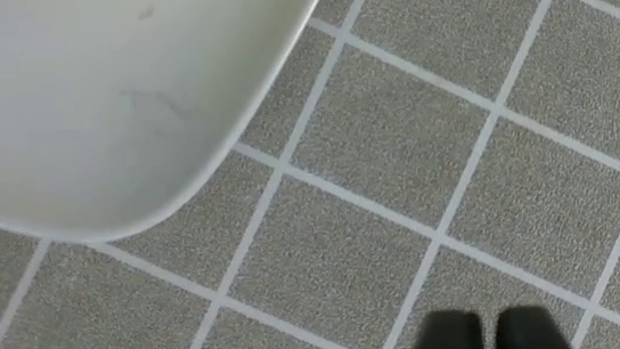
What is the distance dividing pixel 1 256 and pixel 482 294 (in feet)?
0.433

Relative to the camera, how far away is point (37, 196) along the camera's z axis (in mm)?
280

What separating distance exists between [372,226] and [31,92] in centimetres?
9.8

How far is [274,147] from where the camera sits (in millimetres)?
293

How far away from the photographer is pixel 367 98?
292mm

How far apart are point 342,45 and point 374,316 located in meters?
0.077

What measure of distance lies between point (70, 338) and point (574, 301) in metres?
0.140

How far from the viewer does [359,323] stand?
0.293 m

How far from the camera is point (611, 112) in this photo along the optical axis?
290mm

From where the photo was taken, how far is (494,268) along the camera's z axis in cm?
29.1

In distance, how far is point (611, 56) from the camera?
0.290m

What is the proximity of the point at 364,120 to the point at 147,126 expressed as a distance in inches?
2.32

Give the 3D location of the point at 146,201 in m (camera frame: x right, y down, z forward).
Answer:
(-0.042, 0.007, 0.275)

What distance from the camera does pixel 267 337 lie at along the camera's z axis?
0.294 meters

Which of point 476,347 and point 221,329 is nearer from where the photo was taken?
point 476,347

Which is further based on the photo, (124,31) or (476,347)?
(124,31)

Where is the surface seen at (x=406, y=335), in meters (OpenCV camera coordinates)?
(0.027, 0.045, 0.292)

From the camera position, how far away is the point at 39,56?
0.937 ft

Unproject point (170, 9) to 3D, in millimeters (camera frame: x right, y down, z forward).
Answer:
(-38, -45, 286)

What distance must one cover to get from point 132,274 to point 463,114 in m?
0.102
